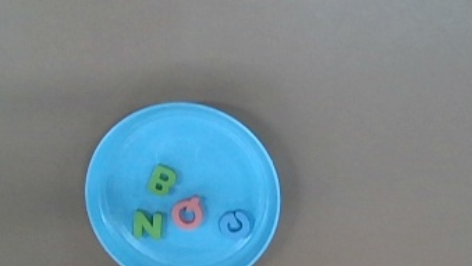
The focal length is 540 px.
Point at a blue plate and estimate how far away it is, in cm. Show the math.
Pixel: (183, 188)
Opposite edges: (85, 196), (280, 196)
Span in the image = 280 − 85 = 195 px
True span ≈ 19.8 cm
Distance = focal length × true span / span in the image = 540 × 19.8 / 195 = 54.8 cm
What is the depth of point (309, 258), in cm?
58.6
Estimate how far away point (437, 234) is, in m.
0.573
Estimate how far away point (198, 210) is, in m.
0.563
